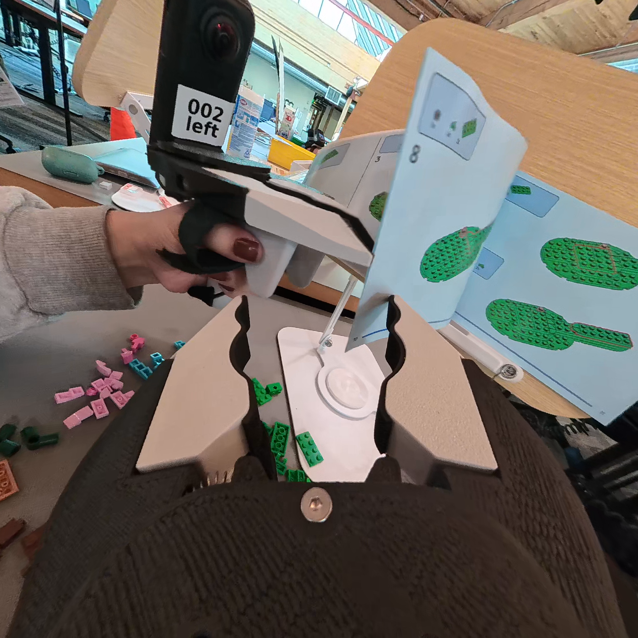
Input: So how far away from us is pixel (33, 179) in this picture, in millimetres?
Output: 343 mm
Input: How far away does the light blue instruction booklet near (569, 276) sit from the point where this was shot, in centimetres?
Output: 20.8 cm
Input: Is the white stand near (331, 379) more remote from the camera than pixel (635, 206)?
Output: yes
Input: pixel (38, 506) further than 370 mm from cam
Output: no
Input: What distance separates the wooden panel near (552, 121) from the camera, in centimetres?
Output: 21.2 cm
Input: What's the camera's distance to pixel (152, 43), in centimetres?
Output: 32.2 cm
